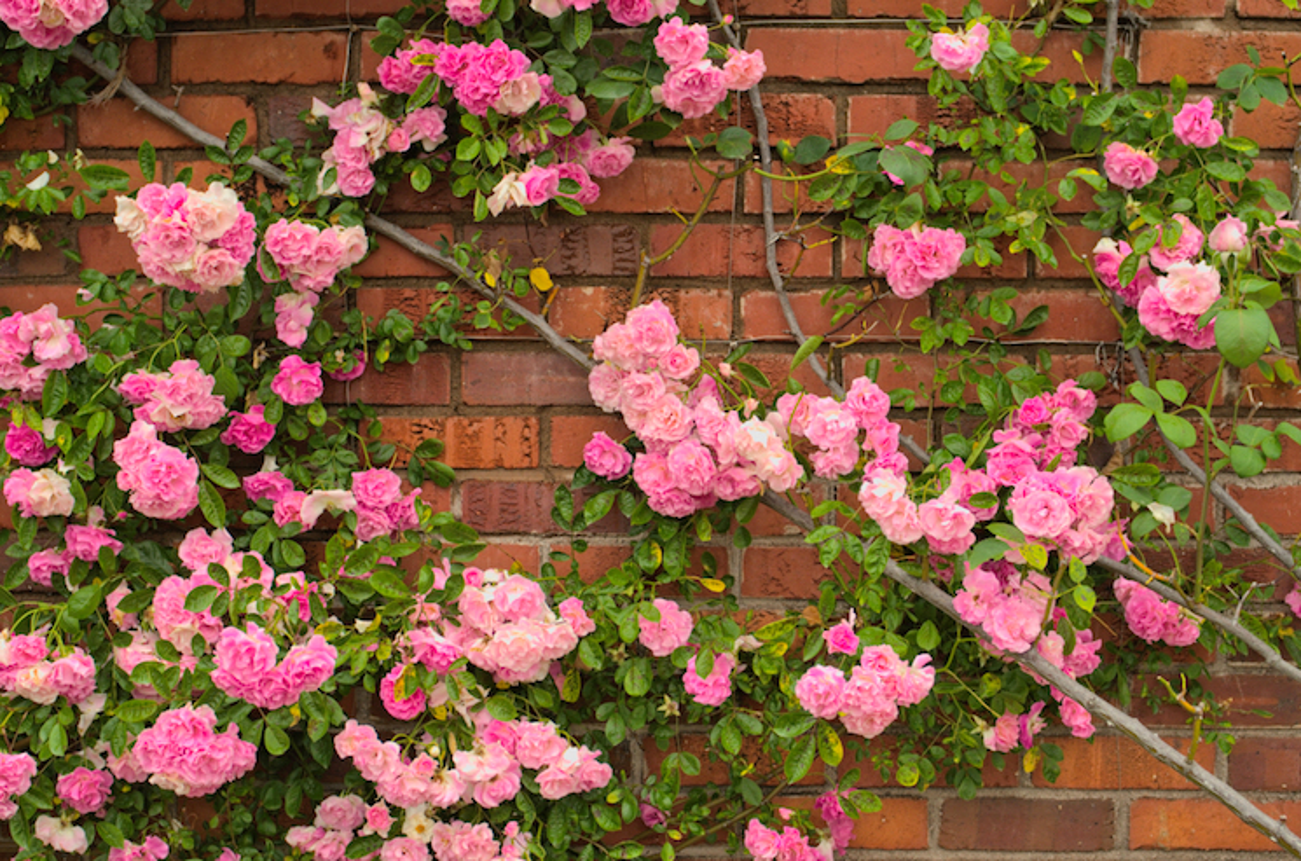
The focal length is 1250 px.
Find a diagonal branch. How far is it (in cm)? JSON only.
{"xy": [372, 220], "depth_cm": 137.6}
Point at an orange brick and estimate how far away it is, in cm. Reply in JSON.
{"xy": [158, 131], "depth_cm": 138.7}
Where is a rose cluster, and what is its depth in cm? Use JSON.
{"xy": [865, 690], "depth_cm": 125.2}
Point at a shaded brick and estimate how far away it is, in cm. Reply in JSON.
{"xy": [1027, 825], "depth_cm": 142.8}
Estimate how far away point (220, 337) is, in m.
1.338
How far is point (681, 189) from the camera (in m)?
1.393
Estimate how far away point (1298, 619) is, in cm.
141.1
